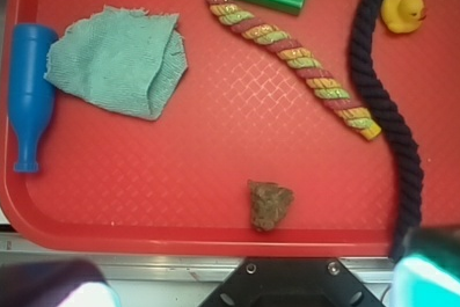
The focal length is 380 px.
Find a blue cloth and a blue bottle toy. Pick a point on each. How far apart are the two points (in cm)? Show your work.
Blue cloth: pixel (119, 61), depth ≈ 28.0 cm
Blue bottle toy: pixel (29, 94), depth ≈ 25.9 cm
Difference across the image ≈ 6.2 cm
Depth difference = 28.0 - 25.9 = 2.1 cm
Distance = sqrt(difference across the image^2 + depth difference^2) = sqrt(6.2^2 + 2.1^2) = 6.5 cm
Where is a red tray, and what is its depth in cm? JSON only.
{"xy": [198, 203], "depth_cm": 28.2}
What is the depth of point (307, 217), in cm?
28.4
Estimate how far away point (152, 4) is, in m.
0.297
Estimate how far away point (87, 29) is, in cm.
27.3
